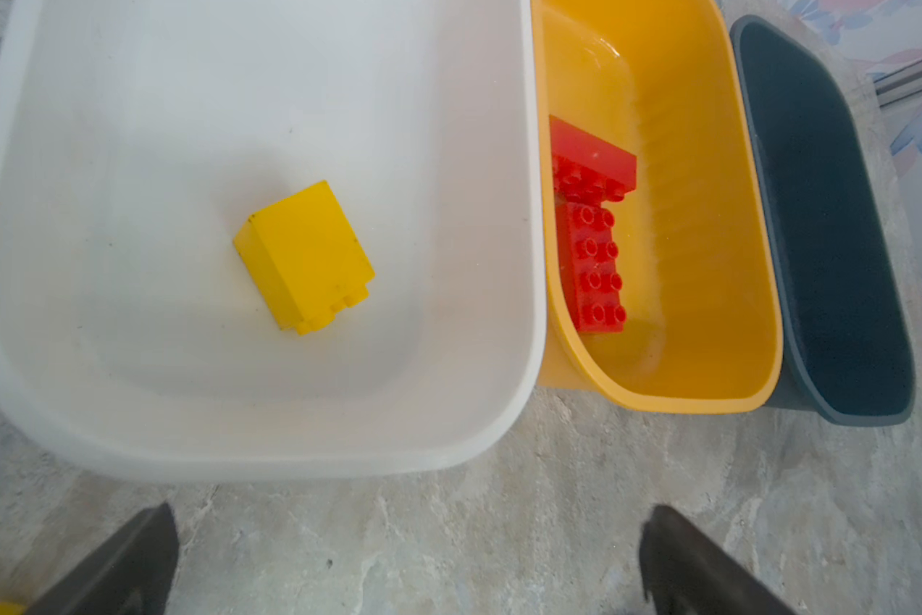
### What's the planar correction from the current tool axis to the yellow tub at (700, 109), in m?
right: 0.184 m / up: 0.027 m

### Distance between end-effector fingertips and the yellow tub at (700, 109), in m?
0.306 m

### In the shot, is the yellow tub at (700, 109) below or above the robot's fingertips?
above

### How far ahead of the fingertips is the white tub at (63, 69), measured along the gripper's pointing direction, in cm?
8.4 cm

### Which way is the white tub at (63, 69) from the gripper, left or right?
left

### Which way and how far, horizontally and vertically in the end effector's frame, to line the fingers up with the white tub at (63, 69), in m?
left: 0.095 m / up: 0.069 m

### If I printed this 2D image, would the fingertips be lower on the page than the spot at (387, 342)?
yes

